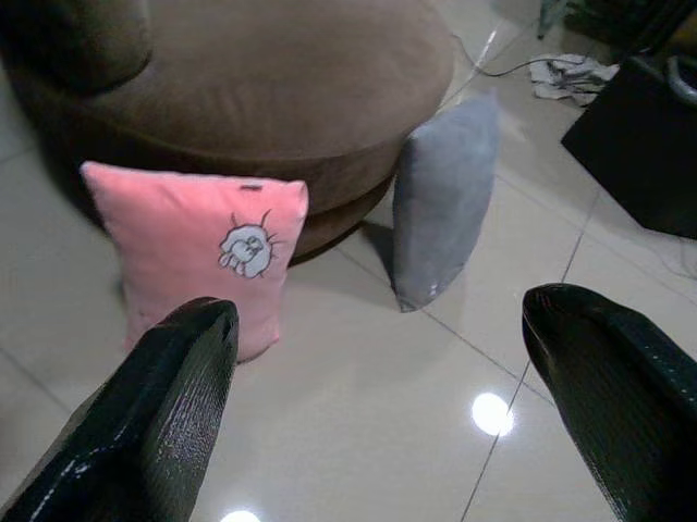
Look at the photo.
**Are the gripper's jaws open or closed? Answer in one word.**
Open

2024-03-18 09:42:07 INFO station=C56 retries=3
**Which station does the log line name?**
The log line names station C56.

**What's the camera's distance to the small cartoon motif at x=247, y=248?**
About 569 millimeters.

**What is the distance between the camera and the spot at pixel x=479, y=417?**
About 824 millimeters.

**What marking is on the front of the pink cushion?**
It has a small white cartoon figure with dark outlines on it.

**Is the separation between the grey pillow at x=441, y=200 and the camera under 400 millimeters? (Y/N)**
N.

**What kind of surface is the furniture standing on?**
It is standing on a shiny, light-coloured tiled floor.

